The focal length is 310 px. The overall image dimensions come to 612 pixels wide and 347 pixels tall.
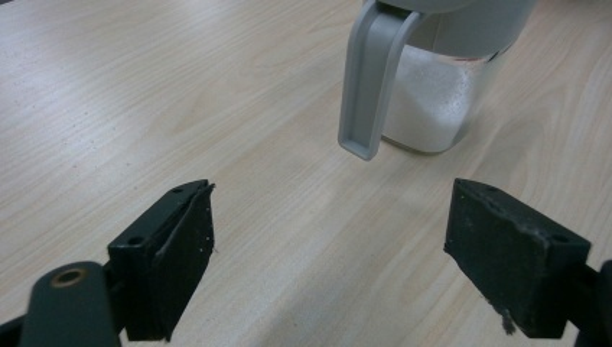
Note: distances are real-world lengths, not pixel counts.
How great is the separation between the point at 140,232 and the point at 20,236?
0.160 meters

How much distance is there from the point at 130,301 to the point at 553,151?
9.10 inches

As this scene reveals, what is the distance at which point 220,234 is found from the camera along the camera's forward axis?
167 millimetres

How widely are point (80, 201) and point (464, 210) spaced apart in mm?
203

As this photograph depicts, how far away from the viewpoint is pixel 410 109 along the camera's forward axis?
6.81 inches

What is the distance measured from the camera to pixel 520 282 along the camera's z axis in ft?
0.226

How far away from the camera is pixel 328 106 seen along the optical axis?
0.227 m

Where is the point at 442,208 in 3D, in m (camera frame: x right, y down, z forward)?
(0.074, 0.019, 0.171)

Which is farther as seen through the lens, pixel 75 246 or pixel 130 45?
pixel 130 45

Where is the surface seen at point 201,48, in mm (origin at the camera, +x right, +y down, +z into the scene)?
(-95, -114, 284)

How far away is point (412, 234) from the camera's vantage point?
0.532 feet

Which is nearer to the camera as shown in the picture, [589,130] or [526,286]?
[526,286]

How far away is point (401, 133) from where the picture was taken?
188mm

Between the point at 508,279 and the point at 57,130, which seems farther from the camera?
the point at 57,130

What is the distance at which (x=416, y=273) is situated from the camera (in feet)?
0.491

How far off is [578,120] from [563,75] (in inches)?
2.02

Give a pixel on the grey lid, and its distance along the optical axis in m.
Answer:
(371,75), 0.137 m

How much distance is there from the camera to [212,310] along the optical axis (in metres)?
0.143
